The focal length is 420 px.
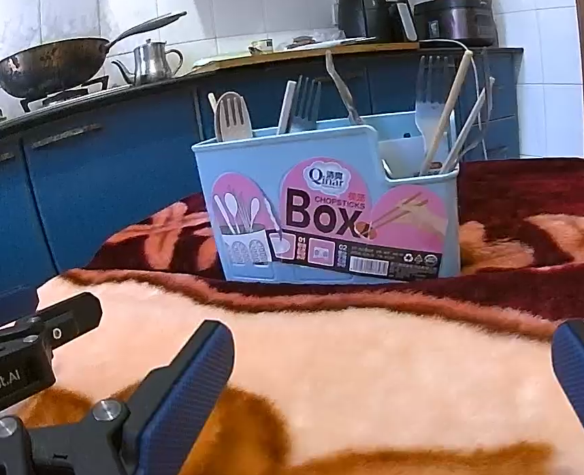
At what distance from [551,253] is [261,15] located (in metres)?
1.366

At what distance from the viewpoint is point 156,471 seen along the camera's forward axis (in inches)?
2.88

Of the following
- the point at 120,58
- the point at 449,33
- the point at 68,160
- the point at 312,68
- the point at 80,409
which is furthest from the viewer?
the point at 449,33

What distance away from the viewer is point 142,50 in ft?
3.641

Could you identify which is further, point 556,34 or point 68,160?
point 556,34

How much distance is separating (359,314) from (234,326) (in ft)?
0.258

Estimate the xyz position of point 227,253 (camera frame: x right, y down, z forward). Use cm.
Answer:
(-5.1, 1.3, 32.8)

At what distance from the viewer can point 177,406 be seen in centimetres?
8.6

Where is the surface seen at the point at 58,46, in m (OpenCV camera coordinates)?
(-0.542, -0.391, 0.750)

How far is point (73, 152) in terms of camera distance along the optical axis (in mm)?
726

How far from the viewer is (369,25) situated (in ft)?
3.988

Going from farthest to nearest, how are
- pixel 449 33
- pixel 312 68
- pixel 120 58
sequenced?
pixel 449 33 > pixel 120 58 > pixel 312 68

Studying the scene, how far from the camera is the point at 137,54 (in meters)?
1.116

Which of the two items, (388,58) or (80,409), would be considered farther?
(388,58)

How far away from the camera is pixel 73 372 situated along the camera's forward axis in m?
0.241

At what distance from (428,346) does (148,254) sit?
0.317 m

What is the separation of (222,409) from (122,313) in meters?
0.148

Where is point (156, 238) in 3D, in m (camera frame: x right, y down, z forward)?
(-0.155, 0.003, 0.458)

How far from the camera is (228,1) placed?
4.155 feet

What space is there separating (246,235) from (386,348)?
0.467ft

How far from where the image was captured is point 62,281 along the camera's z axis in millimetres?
389

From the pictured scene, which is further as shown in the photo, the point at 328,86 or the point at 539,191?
the point at 328,86

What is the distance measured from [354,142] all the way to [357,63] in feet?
2.789
